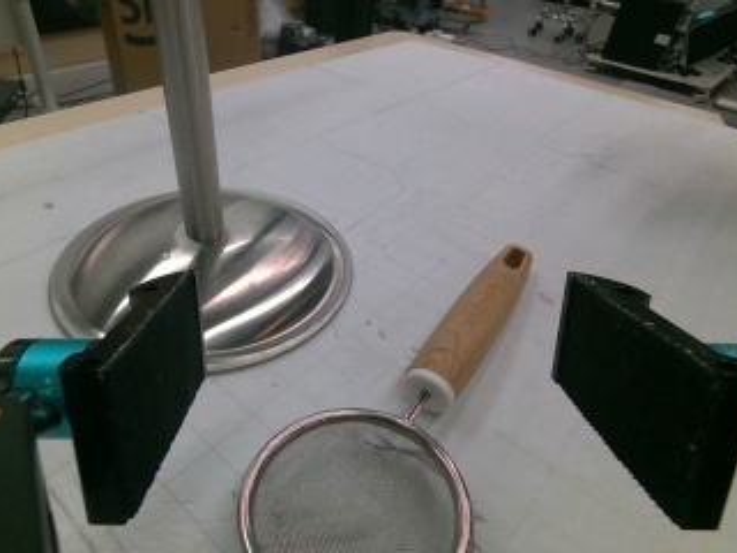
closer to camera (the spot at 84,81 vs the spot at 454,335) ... the spot at 454,335
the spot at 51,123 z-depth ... 366 mm
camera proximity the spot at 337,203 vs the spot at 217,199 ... the spot at 217,199
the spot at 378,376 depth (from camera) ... 212 mm
